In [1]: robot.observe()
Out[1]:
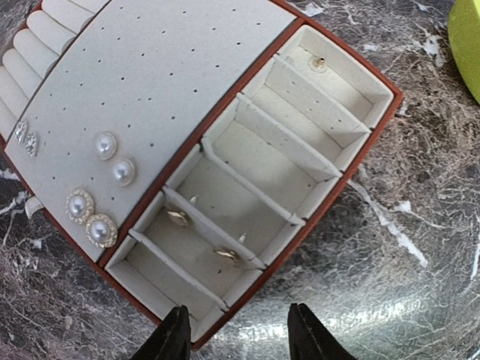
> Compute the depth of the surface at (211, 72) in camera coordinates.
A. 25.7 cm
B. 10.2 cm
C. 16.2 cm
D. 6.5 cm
B. 10.2 cm
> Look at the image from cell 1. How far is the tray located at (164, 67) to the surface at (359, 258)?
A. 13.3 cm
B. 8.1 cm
A. 13.3 cm
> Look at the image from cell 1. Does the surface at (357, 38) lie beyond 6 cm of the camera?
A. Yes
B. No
A. Yes
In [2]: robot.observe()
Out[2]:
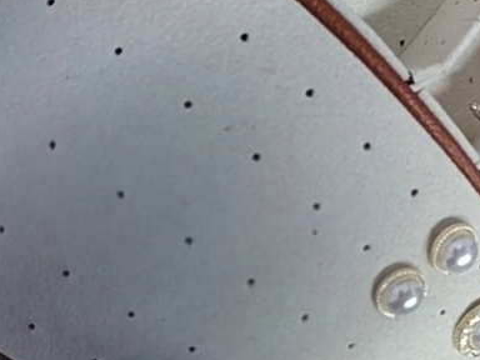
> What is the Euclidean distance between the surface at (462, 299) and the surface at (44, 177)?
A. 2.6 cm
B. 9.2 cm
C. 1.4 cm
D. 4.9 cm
B. 9.2 cm
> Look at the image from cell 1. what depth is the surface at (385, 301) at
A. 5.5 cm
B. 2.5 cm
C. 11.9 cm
C. 11.9 cm
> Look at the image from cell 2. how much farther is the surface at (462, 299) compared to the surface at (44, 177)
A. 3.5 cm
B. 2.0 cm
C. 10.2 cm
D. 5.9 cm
B. 2.0 cm
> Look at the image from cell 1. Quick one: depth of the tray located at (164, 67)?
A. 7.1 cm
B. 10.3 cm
B. 10.3 cm
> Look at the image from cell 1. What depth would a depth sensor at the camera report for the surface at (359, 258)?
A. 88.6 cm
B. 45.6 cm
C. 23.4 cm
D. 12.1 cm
D. 12.1 cm
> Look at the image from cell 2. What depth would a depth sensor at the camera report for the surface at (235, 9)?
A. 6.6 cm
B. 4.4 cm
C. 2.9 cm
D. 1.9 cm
A. 6.6 cm
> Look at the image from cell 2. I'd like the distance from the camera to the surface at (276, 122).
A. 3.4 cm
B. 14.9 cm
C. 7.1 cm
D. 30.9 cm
C. 7.1 cm
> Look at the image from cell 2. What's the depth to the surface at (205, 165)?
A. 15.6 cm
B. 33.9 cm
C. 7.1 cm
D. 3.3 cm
C. 7.1 cm
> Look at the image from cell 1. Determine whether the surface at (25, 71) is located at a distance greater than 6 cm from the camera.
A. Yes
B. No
A. Yes
